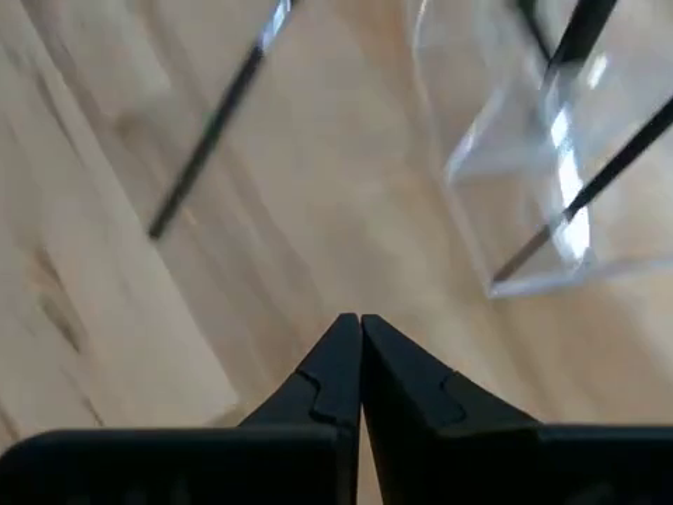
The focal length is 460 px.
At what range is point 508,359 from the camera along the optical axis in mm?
196

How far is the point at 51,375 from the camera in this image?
0.192 m

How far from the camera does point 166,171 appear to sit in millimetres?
208

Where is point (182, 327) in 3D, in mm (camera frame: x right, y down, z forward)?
(-67, 33, 197)

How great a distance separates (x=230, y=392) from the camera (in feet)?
0.631

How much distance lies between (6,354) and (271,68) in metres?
0.177

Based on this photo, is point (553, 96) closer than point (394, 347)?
No

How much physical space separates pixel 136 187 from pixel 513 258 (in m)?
0.174

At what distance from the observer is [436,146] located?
21.2 centimetres

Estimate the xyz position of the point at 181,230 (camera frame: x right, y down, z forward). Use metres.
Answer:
(-0.070, -0.010, 0.204)

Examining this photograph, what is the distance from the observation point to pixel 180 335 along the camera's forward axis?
196mm

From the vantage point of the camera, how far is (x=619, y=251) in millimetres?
205

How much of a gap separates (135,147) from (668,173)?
24.6 cm

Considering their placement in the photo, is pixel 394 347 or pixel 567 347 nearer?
pixel 394 347

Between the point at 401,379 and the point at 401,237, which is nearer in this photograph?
the point at 401,379

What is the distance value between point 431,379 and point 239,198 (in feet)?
0.503

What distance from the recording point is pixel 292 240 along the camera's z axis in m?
0.204

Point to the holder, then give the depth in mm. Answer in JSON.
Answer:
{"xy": [567, 167], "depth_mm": 211}
